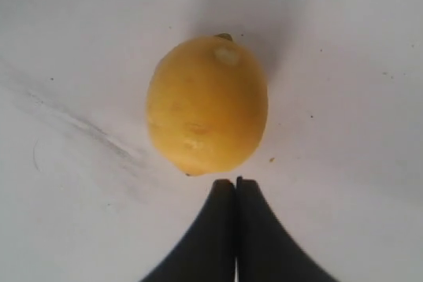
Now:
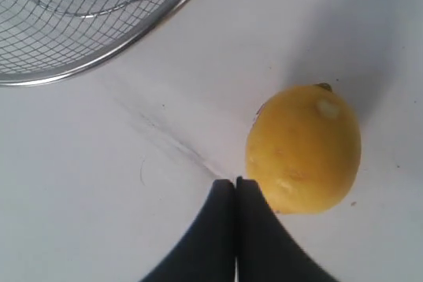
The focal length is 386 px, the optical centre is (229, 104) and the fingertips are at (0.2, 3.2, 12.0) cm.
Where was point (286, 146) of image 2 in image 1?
[184, 98]
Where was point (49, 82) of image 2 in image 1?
out of view
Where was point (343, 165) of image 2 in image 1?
[246, 113]
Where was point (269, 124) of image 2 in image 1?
[164, 78]
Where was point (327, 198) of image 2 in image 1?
[235, 151]
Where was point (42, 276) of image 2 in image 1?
out of view
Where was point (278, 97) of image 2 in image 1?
[174, 50]
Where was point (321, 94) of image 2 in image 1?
[219, 42]
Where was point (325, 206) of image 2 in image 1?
[236, 161]
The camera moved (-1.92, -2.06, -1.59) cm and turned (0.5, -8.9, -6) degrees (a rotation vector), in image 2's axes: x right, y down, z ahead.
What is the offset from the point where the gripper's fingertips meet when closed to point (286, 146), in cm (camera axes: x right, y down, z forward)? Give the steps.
Same point in image 1: (184, 98)
Lens distortion: small
With the camera's turn undone = (184, 98) rotated by (-0.5, 8.9, 6) degrees = (245, 100)
Disparity in y = 100 - 146 = -46 px
Pixels from centre = 100 - 104 = -4 px
Depth = (focal length * move down - pixels from centre * move ahead) / disparity = (386 * (-2.06) - (-4) * (-1.59)) / (-46) = (-795.16 - 6.36) / (-46) = -801.52 / (-46) = 17.4 cm
Right of the camera = (x - centre x) * depth / focal length = (286 - 229) * 17.4 / 386 = 2.6 cm
Down from the camera = (y - centre y) * depth / focal length = (146 - 104) * 17.4 / 386 = 1.9 cm
Offset = (right, down, depth) - fingertips = (2.6, 1.9, 17.4) - (0.2, 3.2, 12.0) = (2.4, -1.3, 5.4) cm
Would the fingertips close on that exact spot? no
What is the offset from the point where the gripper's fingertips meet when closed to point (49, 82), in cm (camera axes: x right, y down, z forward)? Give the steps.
Same point in image 1: out of view, so can't triangulate
Depth ≈ 18.2 cm
Right of the camera = (x - centre x) * depth / focal length = (49 - 229) * 18.2 / 386 = -8.5 cm
Down from the camera = (y - centre y) * depth / focal length = (82 - 104) * 18.2 / 386 = -1.0 cm
Offset = (right, down, depth) - fingertips = (-8.5, -1.0, 18.2) - (0.2, 3.2, 12.0) = (-8.7, -4.2, 6.2) cm
Would the fingertips close on that exact spot? no
